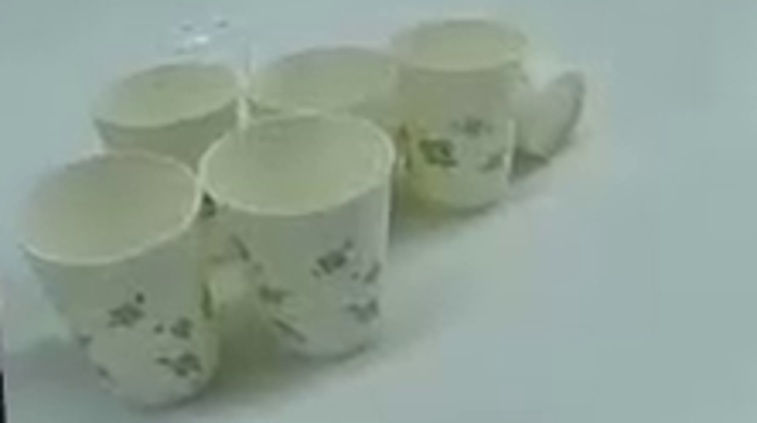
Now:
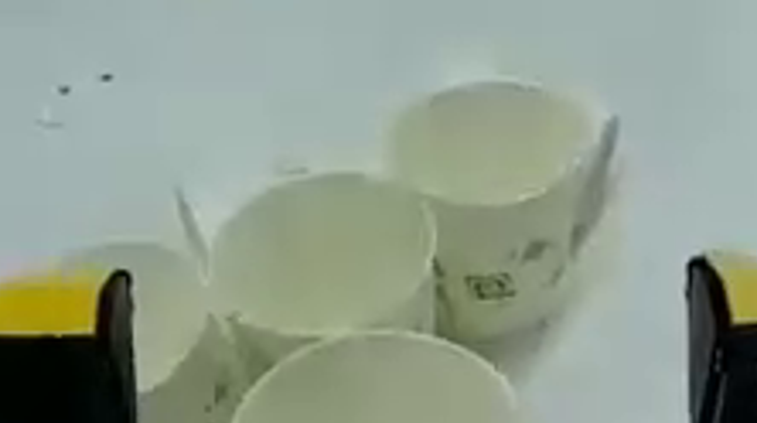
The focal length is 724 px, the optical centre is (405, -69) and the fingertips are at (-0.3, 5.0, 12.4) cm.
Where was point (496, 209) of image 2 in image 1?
[440, 76]
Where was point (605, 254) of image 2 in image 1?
[555, 179]
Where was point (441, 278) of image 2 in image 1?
[405, 141]
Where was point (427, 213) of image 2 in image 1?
[392, 70]
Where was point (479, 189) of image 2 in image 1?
[434, 61]
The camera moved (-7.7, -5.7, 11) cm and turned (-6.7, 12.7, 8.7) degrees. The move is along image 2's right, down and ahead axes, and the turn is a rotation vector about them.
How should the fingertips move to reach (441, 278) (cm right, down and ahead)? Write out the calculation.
Same point in image 1: (405, 141)
Lens distortion: too large to triangulate
Estimated depth ≈ 24.0 cm
Right of the camera ≈ 1.3 cm
Down from the camera ≈ 12.5 cm
From the fingertips = (right, down, depth) - fingertips = (1.3, 12.5, 24.0) - (-0.3, 5.0, 12.4) = (1.6, 7.5, 11.6) cm
Would closing now pinch that exact spot? no
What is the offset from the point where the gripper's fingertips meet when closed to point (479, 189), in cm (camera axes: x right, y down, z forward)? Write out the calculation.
Same point in image 1: (434, 61)
Lens distortion: small
With the camera's turn undone = (434, 61) rotated by (6.7, -12.7, -8.7) degrees = (286, -17)
Shift in y = -17 - 189 = -206 px
Pixels from centre = -17 - (-69) = 52 px
Depth = (focal length · move down - pixels from centre · move ahead) / shift = (724 · (-5.7) - 52 · 11) / (-206) = (-4126.8 - 572) / (-206) = -4698.8 / (-206) = 22.8 cm
Right of the camera ≈ 2.4 cm
Down from the camera ≈ 8.5 cm
From the fingertips = (right, down, depth) - fingertips = (2.4, 8.5, 22.8) - (-0.3, 5.0, 12.4) = (2.7, 3.5, 10.4) cm
Would closing now pinch that exact spot? no
